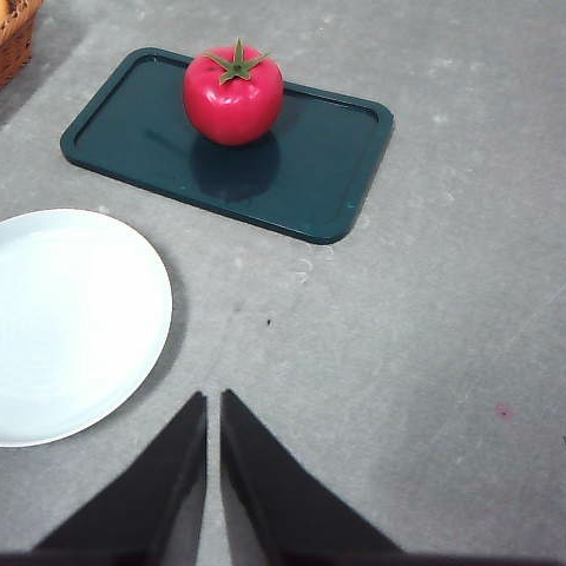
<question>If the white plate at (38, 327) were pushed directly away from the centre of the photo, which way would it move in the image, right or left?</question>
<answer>left</answer>
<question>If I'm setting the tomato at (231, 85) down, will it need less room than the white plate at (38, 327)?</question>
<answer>yes</answer>
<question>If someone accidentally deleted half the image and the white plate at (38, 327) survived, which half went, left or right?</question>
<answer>right</answer>
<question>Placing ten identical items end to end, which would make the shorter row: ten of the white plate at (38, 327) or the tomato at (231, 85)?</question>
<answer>the tomato</answer>
